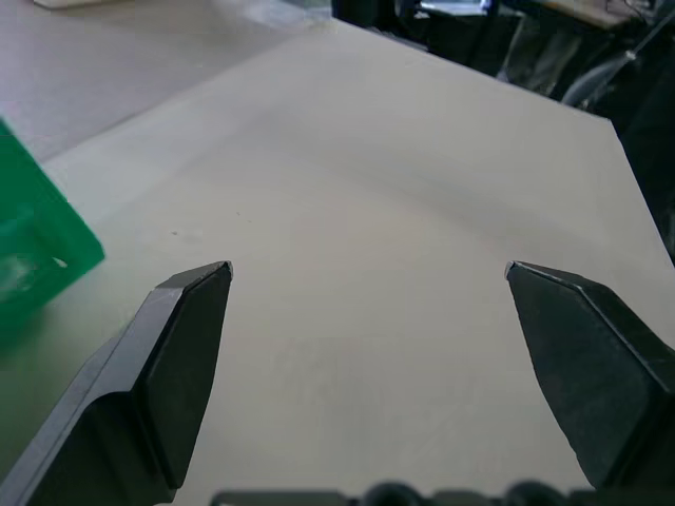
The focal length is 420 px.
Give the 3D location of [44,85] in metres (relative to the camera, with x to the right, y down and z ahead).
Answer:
(-0.197, -0.114, 0.275)

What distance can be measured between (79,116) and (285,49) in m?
0.246

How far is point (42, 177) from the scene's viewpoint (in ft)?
0.405

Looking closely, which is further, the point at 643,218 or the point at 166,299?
the point at 643,218

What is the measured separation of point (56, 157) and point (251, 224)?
4.58 inches

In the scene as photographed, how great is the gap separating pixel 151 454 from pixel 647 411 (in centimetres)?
7.7

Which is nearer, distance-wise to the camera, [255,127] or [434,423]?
[434,423]

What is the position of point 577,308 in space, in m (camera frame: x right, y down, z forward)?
(0.046, 0.010, 0.078)

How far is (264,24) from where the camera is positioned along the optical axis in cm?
47.8

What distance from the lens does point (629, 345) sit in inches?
2.62

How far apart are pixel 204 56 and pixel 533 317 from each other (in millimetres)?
378

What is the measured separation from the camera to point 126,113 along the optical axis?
10.95 inches

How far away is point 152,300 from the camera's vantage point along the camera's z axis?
0.075m

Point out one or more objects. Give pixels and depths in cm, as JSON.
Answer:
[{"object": "bin", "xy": [32, 265], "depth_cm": 13.5}]

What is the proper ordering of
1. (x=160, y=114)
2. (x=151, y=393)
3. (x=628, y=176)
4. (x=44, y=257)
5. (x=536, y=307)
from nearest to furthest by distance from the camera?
(x=151, y=393) < (x=536, y=307) < (x=44, y=257) < (x=160, y=114) < (x=628, y=176)

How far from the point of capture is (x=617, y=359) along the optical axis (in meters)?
0.068

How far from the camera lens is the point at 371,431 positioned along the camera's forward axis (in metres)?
0.158

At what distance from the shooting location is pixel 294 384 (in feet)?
0.538
